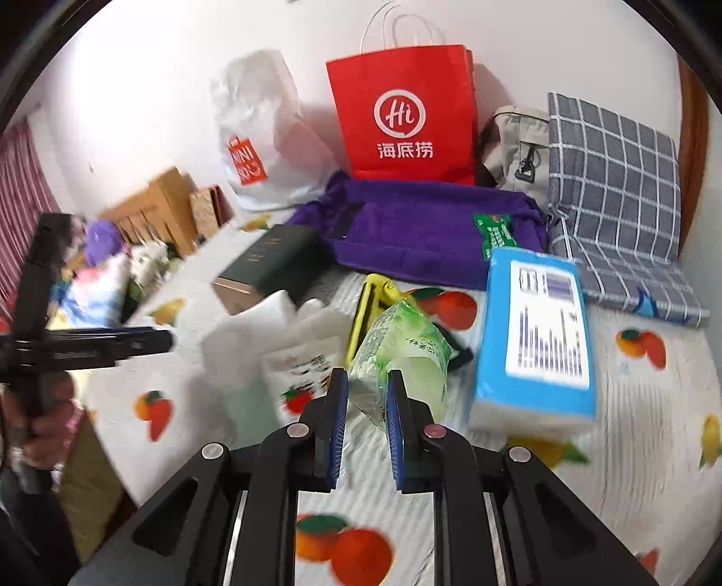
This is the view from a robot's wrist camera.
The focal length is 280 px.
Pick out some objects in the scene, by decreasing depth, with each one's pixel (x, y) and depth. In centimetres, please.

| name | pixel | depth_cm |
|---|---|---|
| white plastic bag | [272, 159] | 41.9 |
| purple fabric bin | [426, 232] | 37.3 |
| red paper bag | [409, 113] | 35.8 |
| green snack packet | [495, 231] | 34.6 |
| beige backpack | [514, 143] | 34.0 |
| dark green box | [289, 258] | 28.6 |
| white plastic bag | [296, 376] | 20.1 |
| blue and white box | [535, 377] | 14.7 |

